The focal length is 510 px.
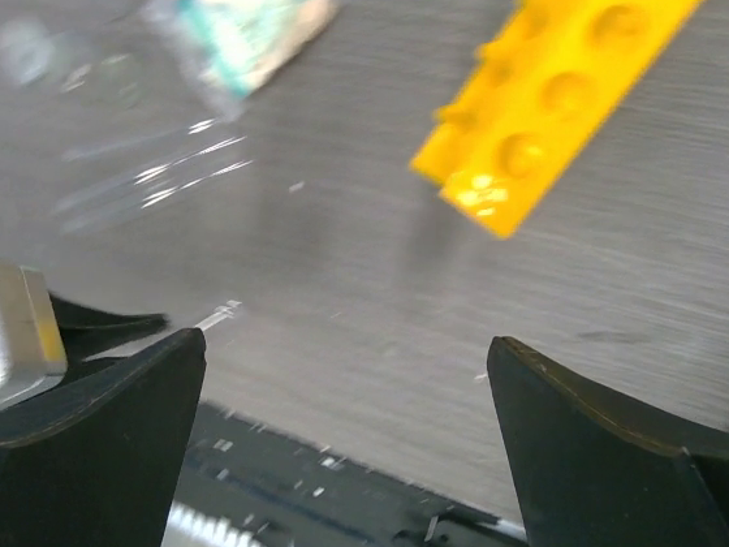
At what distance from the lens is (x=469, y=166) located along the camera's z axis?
244 mm

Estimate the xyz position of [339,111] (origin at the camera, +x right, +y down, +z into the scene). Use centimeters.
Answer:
(-1.7, -11.1, 35.0)

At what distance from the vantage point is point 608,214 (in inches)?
12.36

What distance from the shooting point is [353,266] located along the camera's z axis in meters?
0.36

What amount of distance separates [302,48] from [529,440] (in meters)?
0.31

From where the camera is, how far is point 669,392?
320 mm

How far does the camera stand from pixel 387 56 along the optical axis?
335 millimetres

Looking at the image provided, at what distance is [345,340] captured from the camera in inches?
14.77

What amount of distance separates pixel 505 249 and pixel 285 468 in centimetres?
24.4

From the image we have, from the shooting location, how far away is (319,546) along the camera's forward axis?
40.7 centimetres

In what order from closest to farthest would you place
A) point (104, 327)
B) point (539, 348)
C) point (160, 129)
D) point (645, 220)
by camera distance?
1. point (104, 327)
2. point (645, 220)
3. point (539, 348)
4. point (160, 129)

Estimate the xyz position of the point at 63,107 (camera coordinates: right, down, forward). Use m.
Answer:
(-0.247, -0.136, 0.412)

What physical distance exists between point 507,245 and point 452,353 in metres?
0.08

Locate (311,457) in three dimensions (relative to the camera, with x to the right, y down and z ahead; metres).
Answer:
(-0.042, 0.145, 0.399)

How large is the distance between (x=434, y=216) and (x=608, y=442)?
0.890ft

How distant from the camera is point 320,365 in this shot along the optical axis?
0.38 meters

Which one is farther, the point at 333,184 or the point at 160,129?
the point at 160,129

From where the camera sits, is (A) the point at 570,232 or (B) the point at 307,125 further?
(B) the point at 307,125

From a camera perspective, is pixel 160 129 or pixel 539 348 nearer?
pixel 539 348

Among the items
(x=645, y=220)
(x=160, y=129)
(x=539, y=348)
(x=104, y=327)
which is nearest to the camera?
(x=104, y=327)

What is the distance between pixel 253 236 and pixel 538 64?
0.761ft

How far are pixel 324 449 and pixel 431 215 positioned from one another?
19.9 cm

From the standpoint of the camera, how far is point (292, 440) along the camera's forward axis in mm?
401
